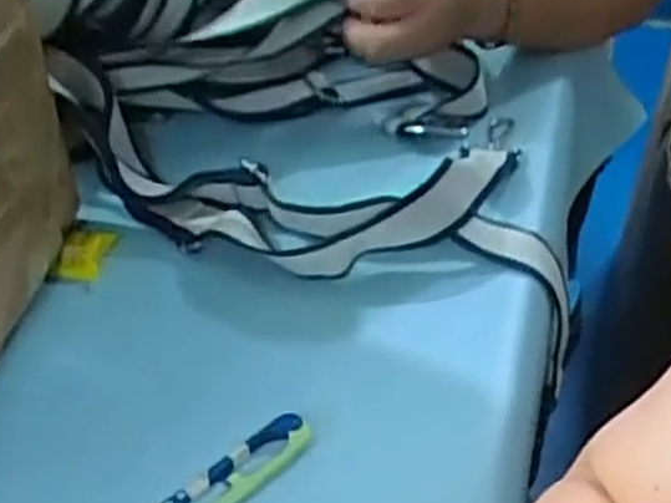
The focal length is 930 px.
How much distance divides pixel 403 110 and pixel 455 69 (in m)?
0.059

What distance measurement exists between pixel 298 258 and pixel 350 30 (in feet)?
0.571

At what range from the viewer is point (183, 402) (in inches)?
20.26

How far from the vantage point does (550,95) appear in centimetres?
74.6

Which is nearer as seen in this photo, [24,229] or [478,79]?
[24,229]

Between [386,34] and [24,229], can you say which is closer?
[24,229]

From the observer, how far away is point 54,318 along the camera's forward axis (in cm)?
53.9

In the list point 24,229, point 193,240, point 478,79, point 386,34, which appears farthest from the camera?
point 478,79

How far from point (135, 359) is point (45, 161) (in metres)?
0.119

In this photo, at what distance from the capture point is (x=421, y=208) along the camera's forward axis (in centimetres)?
55.8

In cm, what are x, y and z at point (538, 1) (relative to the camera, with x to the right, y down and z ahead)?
(17.4, -21.4, 79.6)

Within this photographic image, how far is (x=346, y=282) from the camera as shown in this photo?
1.837ft

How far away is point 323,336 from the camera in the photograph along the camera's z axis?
52.5 centimetres

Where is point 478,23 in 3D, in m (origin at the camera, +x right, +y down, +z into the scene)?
(0.113, -0.179, 0.730)

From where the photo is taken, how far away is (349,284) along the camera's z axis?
0.559m

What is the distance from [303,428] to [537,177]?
31.1cm

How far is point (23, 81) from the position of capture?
0.494 meters

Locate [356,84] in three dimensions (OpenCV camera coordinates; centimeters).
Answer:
(1.7, -13.0, 72.9)

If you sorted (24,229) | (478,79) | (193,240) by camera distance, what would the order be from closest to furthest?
(24,229) < (193,240) < (478,79)

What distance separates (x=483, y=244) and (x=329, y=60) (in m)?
0.229

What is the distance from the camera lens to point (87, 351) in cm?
53.2

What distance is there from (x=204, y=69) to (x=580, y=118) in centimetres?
34.4
